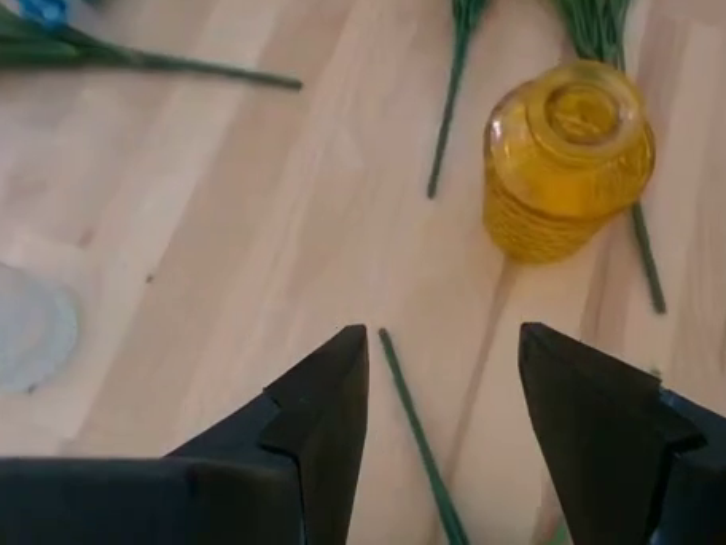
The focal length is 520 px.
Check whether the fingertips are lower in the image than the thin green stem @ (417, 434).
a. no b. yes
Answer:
a
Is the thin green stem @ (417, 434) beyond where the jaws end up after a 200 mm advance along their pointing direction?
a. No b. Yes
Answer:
a
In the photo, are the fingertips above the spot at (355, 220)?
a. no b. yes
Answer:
a
